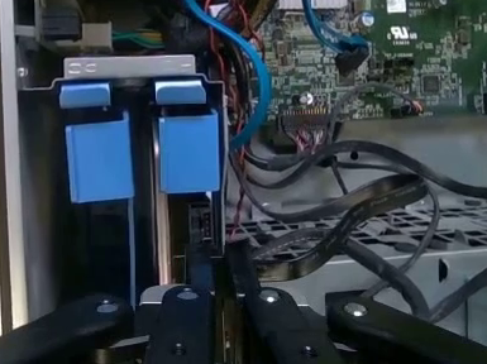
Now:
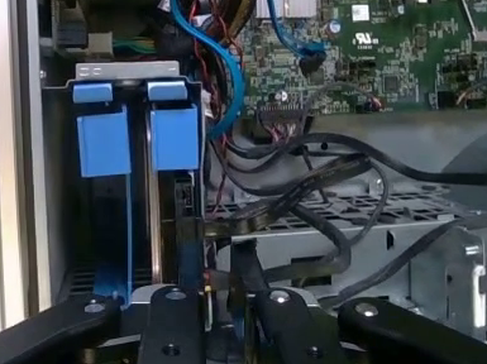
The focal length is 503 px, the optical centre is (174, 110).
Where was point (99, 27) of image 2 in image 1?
[97, 18]
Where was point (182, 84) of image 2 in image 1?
[199, 83]
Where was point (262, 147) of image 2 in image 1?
[285, 157]
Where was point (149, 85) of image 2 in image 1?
[158, 85]
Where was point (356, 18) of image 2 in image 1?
[391, 9]
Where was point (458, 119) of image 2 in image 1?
out of view
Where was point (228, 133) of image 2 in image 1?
[246, 142]
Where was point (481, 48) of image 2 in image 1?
out of view
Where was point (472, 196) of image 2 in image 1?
out of view
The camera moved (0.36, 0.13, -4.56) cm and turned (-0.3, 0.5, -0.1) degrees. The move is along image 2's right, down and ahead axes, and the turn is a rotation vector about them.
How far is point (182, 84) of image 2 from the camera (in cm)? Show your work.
Match in image 1: (199, 83)
Lens distortion: small
With the camera's turn undone = (199, 83) rotated by (0.3, -0.5, 0.1) degrees = (195, 80)
Shift in x = 195 - 182 = 13 px
Pixels from centre = 195 - 174 = 21 px
Depth = (focal length * move right - pixels from centre * move ahead) / shift = (503 * 0.36 - 21 * (-4.56)) / 13 = (181.08 - (-95.76)) / 13 = 276.84 / 13 = 21.3 cm
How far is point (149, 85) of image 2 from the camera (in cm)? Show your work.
Match in image 1: (158, 85)
Lens distortion: small
With the camera's turn undone = (158, 85) rotated by (0.3, -0.5, 0.1) degrees = (154, 82)
Shift in x = 154 - 149 = 5 px, too small to triangulate
Depth by eye: about 21.2 cm
